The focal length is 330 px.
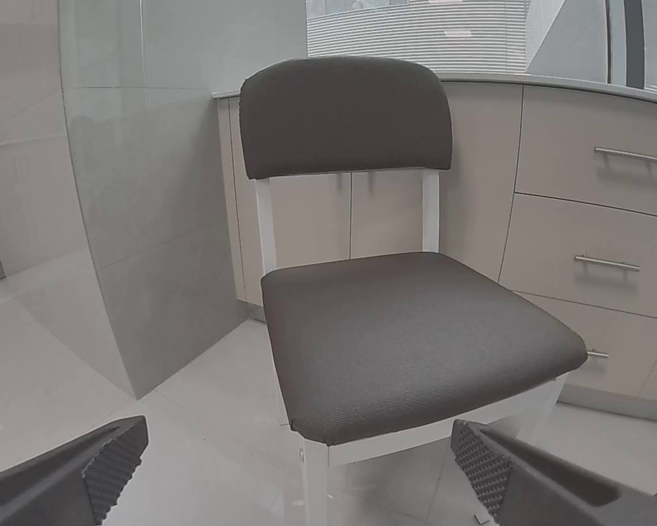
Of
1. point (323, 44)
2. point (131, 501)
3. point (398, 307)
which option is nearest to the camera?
point (398, 307)

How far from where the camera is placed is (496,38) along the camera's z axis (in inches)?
38.16

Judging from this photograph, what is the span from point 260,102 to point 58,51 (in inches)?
17.60

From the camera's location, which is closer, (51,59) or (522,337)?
(522,337)

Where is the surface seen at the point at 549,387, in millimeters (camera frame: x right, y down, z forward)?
(293, 162, 386)

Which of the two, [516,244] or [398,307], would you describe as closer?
[398,307]

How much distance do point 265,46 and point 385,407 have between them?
119.3 cm

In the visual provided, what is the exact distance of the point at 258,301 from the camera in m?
1.106

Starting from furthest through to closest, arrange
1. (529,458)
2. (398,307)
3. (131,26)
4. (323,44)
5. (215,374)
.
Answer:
(323,44) → (215,374) → (131,26) → (398,307) → (529,458)

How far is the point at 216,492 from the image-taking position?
58.8 centimetres

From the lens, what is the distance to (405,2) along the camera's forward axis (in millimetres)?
1053

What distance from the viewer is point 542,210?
648 millimetres

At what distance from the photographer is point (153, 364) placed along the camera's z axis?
0.841 m

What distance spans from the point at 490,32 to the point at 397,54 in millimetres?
356

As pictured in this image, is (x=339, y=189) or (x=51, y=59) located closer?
(x=51, y=59)

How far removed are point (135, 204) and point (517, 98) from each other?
34.58 inches

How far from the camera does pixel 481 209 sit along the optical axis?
0.706 m

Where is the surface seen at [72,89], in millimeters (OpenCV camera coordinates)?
(-506, -354, 505)

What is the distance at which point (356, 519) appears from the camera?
556mm

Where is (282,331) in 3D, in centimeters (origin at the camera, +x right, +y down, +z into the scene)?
(-5.7, 8.5, 40.7)

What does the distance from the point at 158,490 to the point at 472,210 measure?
36.11 inches

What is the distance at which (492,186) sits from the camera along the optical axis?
0.679m

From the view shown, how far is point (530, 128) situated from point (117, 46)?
898 millimetres
